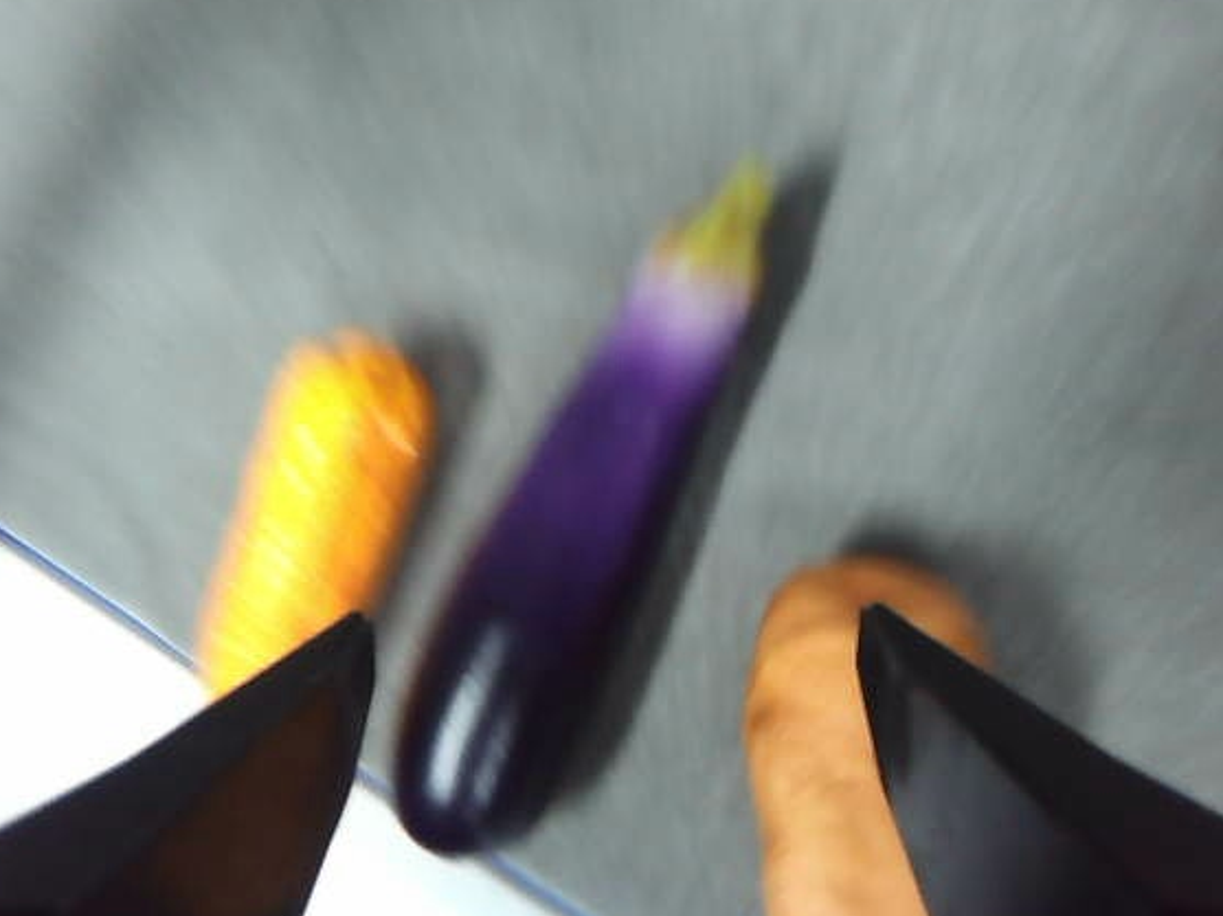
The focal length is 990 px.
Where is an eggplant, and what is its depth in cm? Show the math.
Position in the image: (545, 591)
Endpoints: (518, 474), (660, 534)
Span in the image = sqrt((660 - 518)**2 + (534 - 474)**2) = 154 px
Actual span ~ 4.1 cm
Distance from the camera = focal length * actual span / span in the image = 990 * 4.1 / 154 = 26.4 cm
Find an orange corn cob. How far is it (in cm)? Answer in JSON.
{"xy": [337, 466], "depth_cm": 28.4}
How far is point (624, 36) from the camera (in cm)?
30.9
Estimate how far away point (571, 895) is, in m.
0.276
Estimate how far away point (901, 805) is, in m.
0.108
